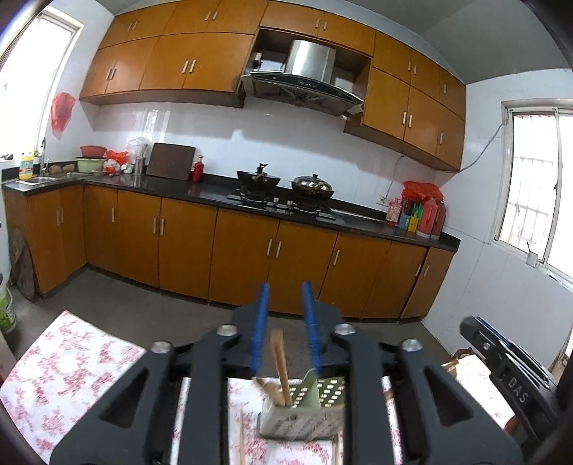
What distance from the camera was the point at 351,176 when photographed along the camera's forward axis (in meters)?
1.846

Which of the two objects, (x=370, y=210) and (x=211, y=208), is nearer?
(x=211, y=208)

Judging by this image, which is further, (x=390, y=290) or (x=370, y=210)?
(x=370, y=210)

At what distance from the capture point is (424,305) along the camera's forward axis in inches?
64.56

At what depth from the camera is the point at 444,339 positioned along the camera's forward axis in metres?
1.378

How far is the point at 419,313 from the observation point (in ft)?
5.448

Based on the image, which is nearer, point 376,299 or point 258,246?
point 258,246

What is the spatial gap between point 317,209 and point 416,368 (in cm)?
152.4

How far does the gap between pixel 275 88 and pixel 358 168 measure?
98.5 cm

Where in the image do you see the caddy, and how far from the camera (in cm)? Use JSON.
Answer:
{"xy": [304, 411], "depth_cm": 19.2}

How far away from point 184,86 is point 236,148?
2.263 ft

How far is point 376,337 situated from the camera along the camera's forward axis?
146.9 centimetres

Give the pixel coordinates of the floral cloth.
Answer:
(71,361)

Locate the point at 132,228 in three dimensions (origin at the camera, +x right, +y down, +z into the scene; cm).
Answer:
(-103.7, -2.5, 123.2)

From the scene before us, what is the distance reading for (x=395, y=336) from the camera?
1491mm

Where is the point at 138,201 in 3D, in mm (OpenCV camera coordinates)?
(-947, -199, 1187)

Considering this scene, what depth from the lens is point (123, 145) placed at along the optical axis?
1.565 m

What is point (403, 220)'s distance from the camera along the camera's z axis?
1808 millimetres

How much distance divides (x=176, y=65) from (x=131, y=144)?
81.2 cm
